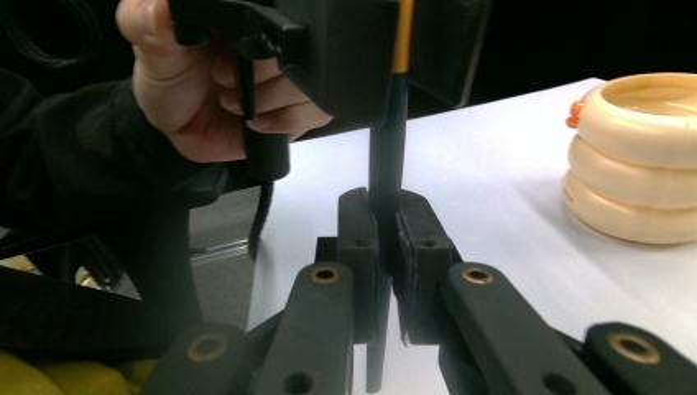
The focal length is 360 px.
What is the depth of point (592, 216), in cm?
27.1
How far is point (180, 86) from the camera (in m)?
0.188
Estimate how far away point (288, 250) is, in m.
0.332
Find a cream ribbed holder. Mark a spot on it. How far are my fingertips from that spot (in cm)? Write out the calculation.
Where the fingertips would meet: pixel (375, 217), depth ≈ 11.2 cm
Cream ribbed holder: pixel (630, 180), depth ≈ 23.7 cm
Forward = object depth − fingertip depth = 23.7 − 11.2 = 12.5 cm
Right of the fingertips ≈ 18.0 cm
Down from the fingertips ≈ -1.7 cm
Total distance = √(forward² + right² + down²) = √(12.5² + 18.0² + (-1.7)²) = 22.0 cm
